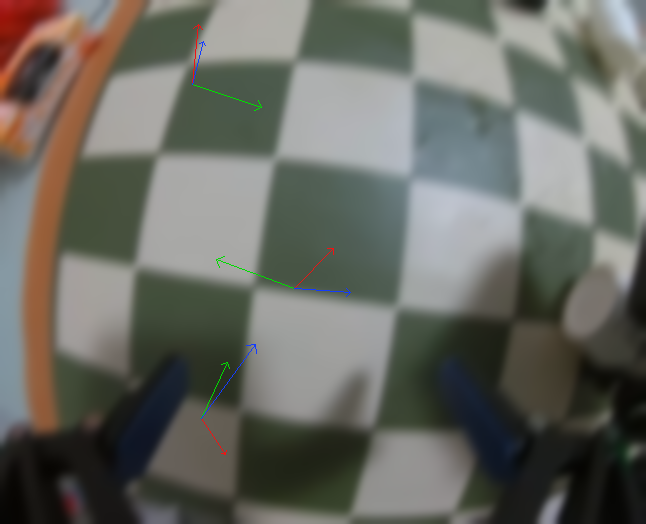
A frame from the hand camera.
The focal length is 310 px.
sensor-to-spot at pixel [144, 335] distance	0.16 meters
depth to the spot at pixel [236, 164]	0.17 meters
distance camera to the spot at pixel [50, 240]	0.17 meters
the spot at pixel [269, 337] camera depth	0.16 meters
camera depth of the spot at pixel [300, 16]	0.17 meters
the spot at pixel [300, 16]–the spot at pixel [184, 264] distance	0.19 meters
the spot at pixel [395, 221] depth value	0.17 meters
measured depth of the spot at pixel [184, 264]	0.17 meters
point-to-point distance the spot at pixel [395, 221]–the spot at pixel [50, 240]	0.25 meters
